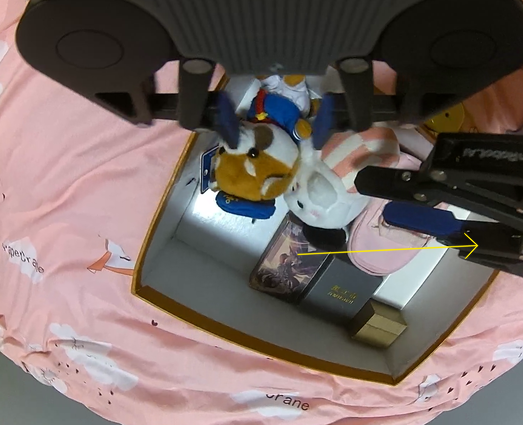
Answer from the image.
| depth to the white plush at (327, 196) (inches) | 7.7 |
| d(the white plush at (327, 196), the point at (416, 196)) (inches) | 3.3 |
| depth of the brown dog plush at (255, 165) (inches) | 7.7 |
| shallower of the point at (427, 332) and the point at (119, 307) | point at (427, 332) |
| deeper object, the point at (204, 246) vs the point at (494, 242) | point at (204, 246) |
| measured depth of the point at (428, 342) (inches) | 9.0 |
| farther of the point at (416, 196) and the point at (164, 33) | point at (416, 196) |
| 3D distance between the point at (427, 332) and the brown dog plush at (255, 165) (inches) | 10.3 |
